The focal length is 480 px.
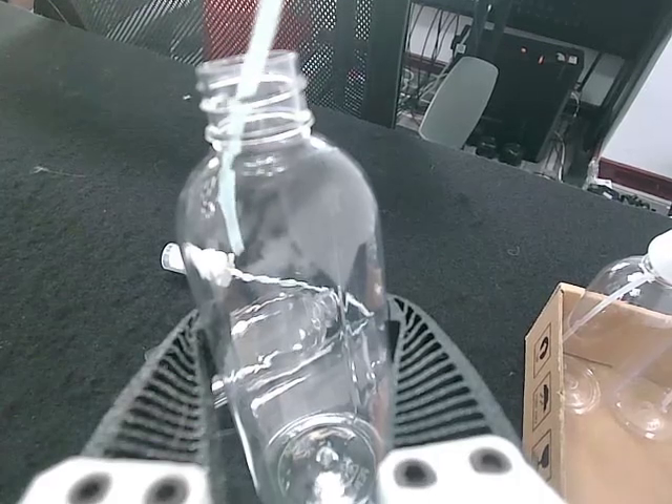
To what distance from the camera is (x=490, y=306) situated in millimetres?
320

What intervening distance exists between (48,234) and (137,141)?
0.116m

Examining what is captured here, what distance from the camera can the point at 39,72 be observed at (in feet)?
1.551

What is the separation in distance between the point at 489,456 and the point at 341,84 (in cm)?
54.6

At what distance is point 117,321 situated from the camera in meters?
0.283

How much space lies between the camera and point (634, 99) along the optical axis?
175.9 cm

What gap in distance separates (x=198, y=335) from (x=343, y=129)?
1.109ft

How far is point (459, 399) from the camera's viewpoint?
113mm

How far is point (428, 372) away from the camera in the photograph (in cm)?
12.2

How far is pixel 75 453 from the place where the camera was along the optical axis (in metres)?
0.231

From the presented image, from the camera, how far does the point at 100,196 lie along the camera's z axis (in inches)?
13.85

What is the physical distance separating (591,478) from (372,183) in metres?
0.250

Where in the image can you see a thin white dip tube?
(252, 64)

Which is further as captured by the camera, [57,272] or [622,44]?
[622,44]

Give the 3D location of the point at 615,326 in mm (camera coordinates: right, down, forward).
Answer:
(156, 43, 262)

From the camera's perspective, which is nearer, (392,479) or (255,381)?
(392,479)

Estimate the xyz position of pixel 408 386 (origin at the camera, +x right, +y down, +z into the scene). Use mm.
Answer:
(20, 35, 119)

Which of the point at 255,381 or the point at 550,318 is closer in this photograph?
the point at 255,381
